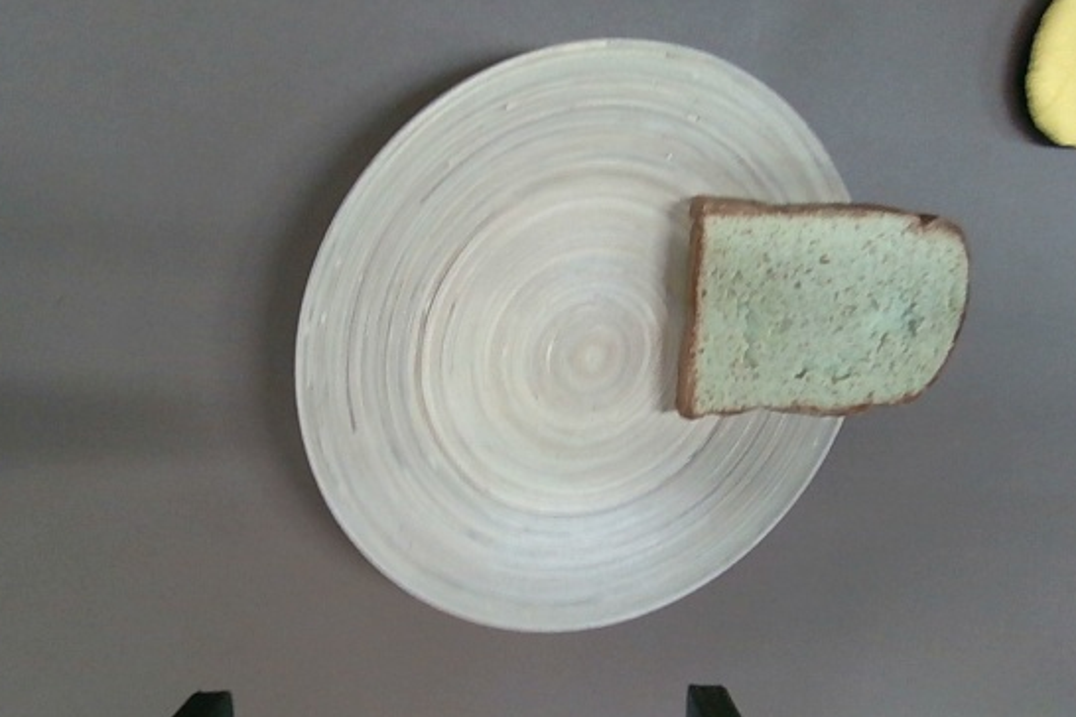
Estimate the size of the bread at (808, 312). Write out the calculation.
Actual size ≈ 14.0 cm
Edge pixels: (690, 306), (960, 320)
Size in pixels = √((960 − 690)² + (320 − 306)²) = 270 px
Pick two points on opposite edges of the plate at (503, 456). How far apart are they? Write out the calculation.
Actual size ≈ 29.4 cm
Edge pixels: (559, 628), (579, 44)
Size in pixels = √((579 − 559)² + (628 − 44)²) = 584 px
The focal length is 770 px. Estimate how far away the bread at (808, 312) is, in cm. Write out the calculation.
Distance from the camera = focal length × actual size ÷ size in pixels = 770 × 14.0 ÷ 270 = 39.9 cm
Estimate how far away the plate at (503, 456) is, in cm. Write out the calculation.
Distance from the camera = focal length × actual size ÷ size in pixels = 770 × 29.4 ÷ 584 = 38.8 cm
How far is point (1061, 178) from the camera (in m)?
0.47
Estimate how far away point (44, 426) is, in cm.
34.4
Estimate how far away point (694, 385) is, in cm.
40.7
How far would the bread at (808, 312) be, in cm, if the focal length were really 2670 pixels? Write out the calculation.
Distance from the camera = focal length × actual size ÷ size in pixels = 2670 × 14.0 ÷ 270 = 138.4 cm
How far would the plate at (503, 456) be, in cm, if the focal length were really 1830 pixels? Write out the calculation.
Distance from the camera = focal length × actual size ÷ size in pixels = 1830 × 29.4 ÷ 584 = 92.1 cm
